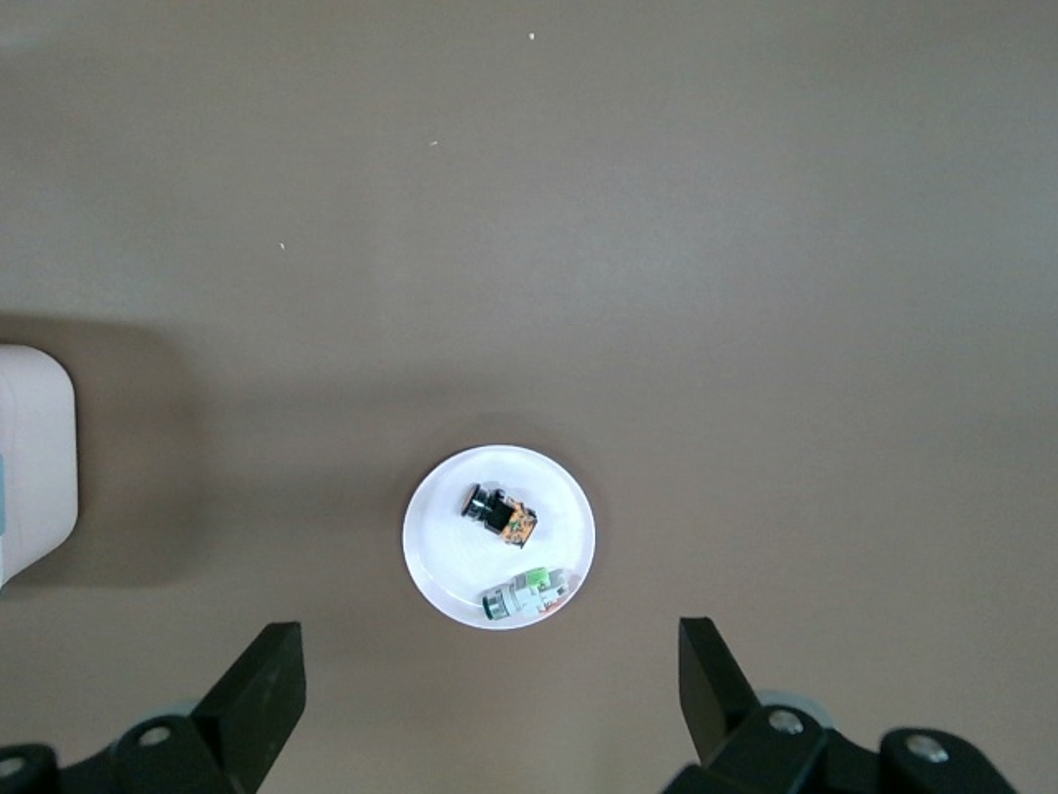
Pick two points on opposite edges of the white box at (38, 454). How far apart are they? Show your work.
Real size ≈ 18.1 cm
Edge pixels: (38, 351), (38, 558)
Size in pixels = 558 − 351 = 207 px
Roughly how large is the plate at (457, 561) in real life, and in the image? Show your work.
Real size ≈ 18.5 cm
Edge pixels: (404, 537), (594, 537)
Size in pixels = 594 − 404 = 190 px
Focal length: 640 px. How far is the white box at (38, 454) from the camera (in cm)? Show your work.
Depth = focal length × real size / size in pixels = 640 × 18.1 / 207 = 56.0 cm
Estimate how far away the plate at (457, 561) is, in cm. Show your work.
Depth = focal length × real size / size in pixels = 640 × 18.5 / 190 = 62.3 cm
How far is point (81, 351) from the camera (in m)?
0.59
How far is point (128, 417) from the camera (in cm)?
60.3
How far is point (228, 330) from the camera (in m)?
0.60
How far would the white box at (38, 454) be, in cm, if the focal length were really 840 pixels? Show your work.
Depth = focal length × real size / size in pixels = 840 × 18.1 / 207 = 73.4 cm
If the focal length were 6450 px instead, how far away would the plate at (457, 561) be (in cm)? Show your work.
Depth = focal length × real size / size in pixels = 6450 × 18.5 / 190 = 628.0 cm
